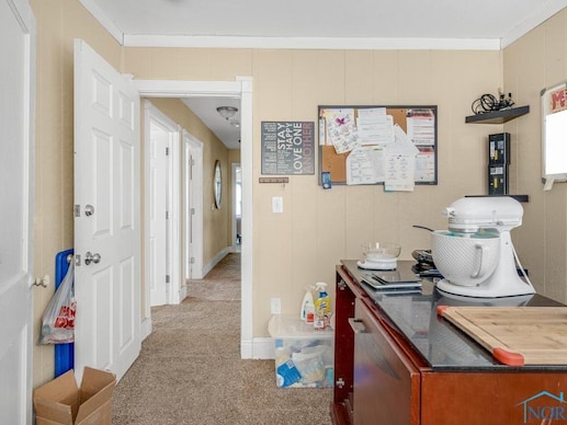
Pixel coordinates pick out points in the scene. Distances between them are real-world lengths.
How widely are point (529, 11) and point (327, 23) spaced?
1.31 m

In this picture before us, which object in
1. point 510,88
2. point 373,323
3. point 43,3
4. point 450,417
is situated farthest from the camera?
point 510,88

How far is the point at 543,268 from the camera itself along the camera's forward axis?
86.4 inches

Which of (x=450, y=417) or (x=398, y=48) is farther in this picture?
(x=398, y=48)

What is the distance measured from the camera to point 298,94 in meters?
2.56

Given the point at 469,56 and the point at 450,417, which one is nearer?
the point at 450,417

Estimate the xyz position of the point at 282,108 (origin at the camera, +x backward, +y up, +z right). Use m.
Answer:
(-2.56, 0.79, -0.01)

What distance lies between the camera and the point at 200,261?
5.19 meters

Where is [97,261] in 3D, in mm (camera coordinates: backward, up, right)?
(-1891, -270, -1032)

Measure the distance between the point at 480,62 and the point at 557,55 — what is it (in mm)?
590

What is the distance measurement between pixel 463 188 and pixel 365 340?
1.95 metres

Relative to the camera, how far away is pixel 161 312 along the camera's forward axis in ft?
11.8

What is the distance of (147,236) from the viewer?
2904 millimetres

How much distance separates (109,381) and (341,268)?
1.22 meters

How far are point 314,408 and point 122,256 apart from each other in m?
1.53

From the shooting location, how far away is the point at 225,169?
24.2ft

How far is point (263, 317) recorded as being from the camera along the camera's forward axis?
102 inches

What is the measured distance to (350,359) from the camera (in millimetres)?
1748

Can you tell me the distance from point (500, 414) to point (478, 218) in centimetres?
70

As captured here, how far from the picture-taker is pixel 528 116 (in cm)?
229

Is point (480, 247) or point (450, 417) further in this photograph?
point (480, 247)

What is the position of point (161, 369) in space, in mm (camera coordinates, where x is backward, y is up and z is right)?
(-2387, -1100, -851)

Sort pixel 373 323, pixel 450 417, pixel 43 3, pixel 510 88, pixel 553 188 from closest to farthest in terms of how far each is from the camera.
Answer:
1. pixel 450 417
2. pixel 373 323
3. pixel 43 3
4. pixel 553 188
5. pixel 510 88
